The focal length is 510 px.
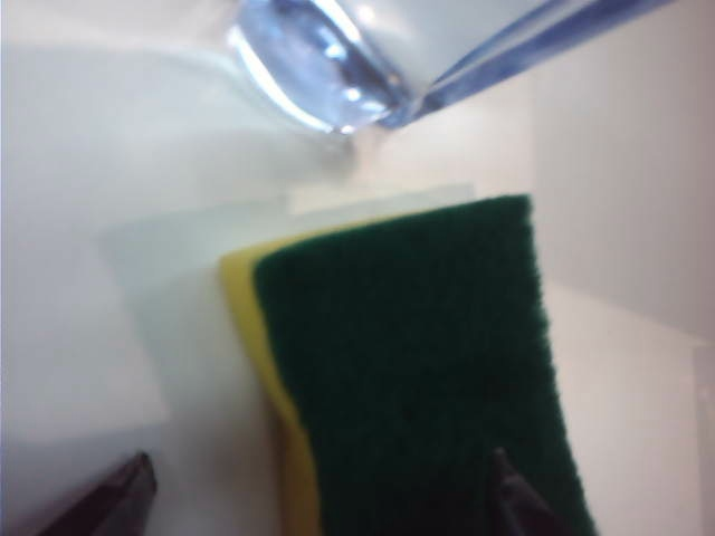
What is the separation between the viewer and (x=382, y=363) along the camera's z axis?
0.329ft

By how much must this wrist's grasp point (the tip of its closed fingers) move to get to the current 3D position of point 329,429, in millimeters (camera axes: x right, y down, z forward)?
(2, -8, 1)

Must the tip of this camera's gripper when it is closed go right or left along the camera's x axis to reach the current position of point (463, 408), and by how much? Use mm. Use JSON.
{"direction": "right", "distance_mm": 30}

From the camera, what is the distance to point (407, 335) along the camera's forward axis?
103 mm

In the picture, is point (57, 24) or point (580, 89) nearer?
point (57, 24)

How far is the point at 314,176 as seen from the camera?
12.4 cm

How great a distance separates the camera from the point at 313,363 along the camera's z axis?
9.4 cm

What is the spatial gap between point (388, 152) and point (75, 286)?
7.9 cm

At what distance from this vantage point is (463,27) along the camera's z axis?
0.147 meters

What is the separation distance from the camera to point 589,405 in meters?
0.172

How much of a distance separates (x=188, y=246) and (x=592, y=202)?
0.133m

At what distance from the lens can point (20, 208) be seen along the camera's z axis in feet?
0.311

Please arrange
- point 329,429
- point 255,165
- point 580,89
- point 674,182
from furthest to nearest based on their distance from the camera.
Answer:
point 674,182
point 580,89
point 255,165
point 329,429

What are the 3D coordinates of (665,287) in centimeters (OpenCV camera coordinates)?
(11.3, 0.7, 19.4)

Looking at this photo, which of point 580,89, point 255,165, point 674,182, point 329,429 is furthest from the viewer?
point 674,182

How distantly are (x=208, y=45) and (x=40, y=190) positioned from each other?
46 millimetres

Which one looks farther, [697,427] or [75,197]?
[697,427]

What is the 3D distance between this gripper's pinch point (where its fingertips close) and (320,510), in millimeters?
8

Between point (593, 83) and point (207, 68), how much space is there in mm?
130

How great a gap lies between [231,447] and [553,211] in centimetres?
11.9

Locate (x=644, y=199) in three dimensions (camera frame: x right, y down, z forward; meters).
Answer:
(0.102, -0.026, 0.188)

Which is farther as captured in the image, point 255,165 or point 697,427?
point 697,427

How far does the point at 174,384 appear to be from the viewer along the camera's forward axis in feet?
0.353

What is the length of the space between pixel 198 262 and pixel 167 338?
17mm

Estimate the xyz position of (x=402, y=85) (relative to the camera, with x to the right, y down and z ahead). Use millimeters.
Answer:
(9, -49, 134)

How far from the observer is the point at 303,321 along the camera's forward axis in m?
0.093

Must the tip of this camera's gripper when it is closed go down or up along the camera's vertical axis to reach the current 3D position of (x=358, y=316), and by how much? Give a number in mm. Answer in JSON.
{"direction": "up", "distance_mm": 29}
